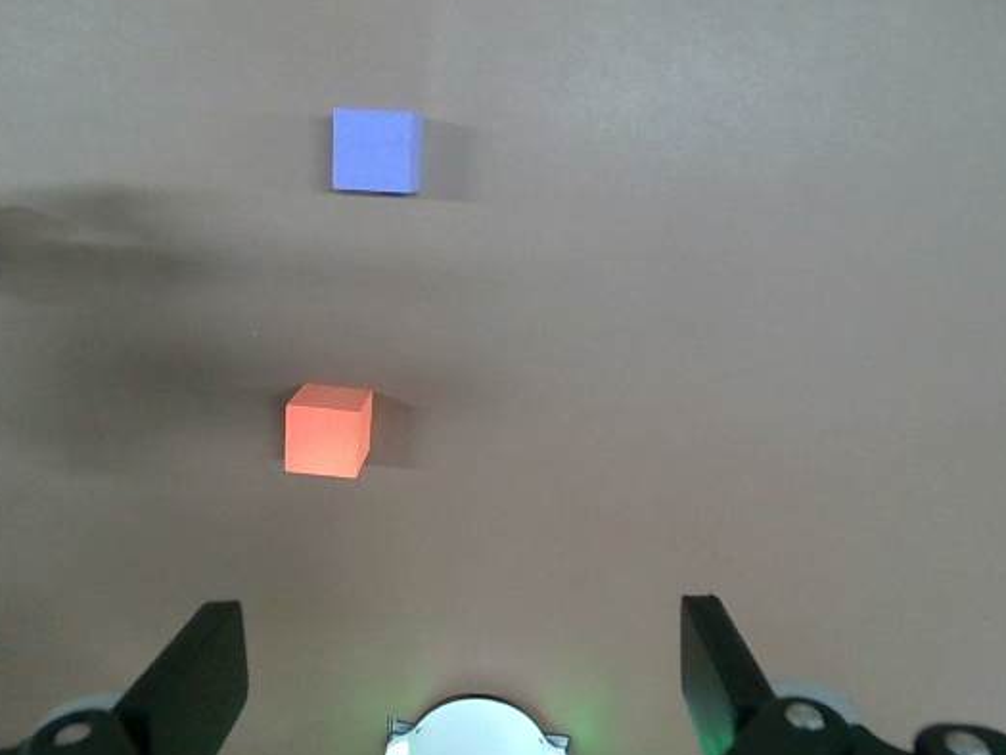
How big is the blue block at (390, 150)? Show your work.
Actual size ≈ 6.7 cm
Opposite edges: (334, 150), (422, 150)
Size in the image = 422 − 334 = 88 px
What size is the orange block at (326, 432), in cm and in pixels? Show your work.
Actual size ≈ 7.6 cm
Opposite edges: (323, 473), (331, 388)
Size in the image = √((331 − 323)² + (473 − 388)²) = 85 px
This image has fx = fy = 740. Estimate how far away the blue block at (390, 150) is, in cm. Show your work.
Depth = focal length × actual size / size in the image = 740 × 6.7 / 88 = 56.3 cm
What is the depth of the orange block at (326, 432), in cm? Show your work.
Depth = focal length × actual size / size in the image = 740 × 7.6 / 85 = 66.2 cm
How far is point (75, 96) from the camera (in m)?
0.615
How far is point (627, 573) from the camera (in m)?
0.710
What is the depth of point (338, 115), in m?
0.559
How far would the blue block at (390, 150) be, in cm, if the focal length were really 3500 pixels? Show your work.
Depth = focal length × actual size / size in the image = 3500 × 6.7 / 88 = 266.5 cm
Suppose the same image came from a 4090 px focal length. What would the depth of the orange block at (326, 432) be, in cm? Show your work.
Depth = focal length × actual size / size in the image = 4090 × 7.6 / 85 = 365.7 cm
